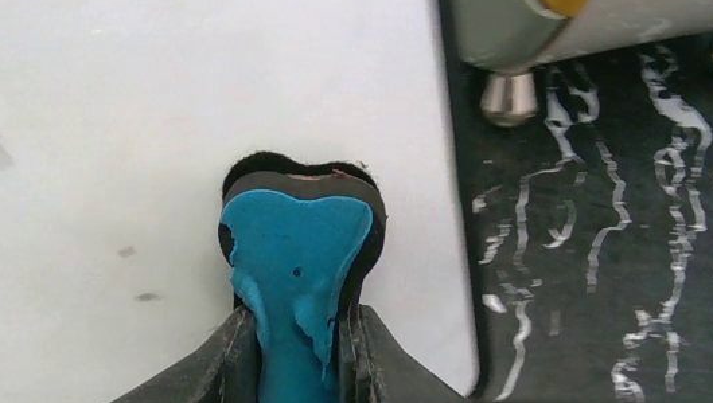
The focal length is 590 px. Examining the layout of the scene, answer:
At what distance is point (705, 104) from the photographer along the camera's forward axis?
0.307 m

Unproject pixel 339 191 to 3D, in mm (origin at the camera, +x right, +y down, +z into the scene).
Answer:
(-4, -2, 123)

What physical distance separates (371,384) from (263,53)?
7.4 centimetres

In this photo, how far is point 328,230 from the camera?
0.120m

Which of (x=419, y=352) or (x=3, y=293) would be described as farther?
(x=419, y=352)

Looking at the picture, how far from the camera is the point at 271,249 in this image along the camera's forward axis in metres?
0.121

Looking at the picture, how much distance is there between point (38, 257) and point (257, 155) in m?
0.055

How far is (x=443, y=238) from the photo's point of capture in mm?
158

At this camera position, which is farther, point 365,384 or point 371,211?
point 371,211

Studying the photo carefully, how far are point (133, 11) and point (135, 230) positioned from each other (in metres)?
0.048

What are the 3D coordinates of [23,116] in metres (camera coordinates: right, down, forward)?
(-0.068, -0.018, 0.118)

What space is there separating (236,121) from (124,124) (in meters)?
0.024

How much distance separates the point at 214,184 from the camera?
0.134 m

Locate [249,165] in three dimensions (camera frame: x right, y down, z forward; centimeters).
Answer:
(-2.4, -0.8, 13.3)

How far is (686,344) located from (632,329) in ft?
0.070

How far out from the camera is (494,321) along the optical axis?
0.790 feet

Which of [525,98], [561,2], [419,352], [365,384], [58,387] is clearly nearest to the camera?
[365,384]

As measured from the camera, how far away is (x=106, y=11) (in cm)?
11.7

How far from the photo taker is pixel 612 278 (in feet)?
0.830

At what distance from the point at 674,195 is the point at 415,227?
0.180m

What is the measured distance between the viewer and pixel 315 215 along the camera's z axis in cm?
11.9

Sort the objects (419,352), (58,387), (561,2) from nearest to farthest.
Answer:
1. (58,387)
2. (419,352)
3. (561,2)

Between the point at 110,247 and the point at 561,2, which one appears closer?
the point at 110,247
